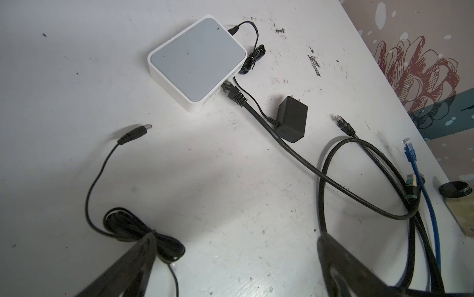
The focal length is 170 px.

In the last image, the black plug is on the left.
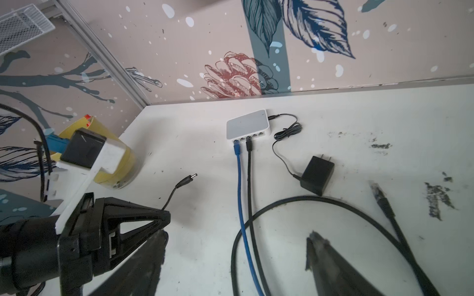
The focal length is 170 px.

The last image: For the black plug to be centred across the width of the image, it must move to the left.
